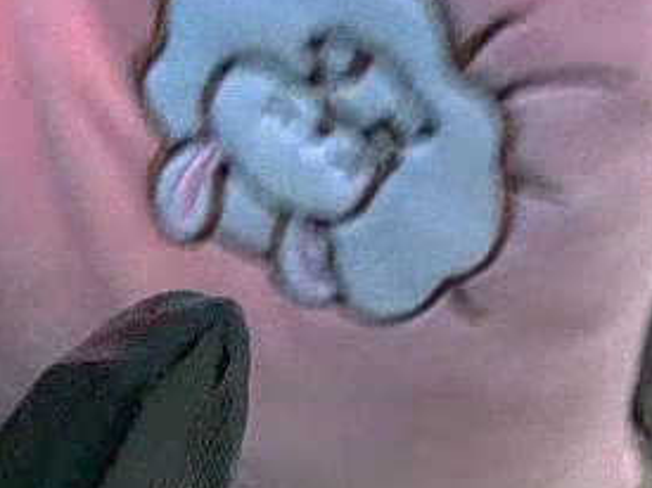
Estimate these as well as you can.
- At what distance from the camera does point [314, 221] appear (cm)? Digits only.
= 18.7
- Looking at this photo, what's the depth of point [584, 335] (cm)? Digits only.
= 22.8
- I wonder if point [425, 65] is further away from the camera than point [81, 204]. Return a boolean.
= False
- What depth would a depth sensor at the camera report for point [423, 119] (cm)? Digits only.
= 16.7
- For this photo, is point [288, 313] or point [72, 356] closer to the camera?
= point [72, 356]
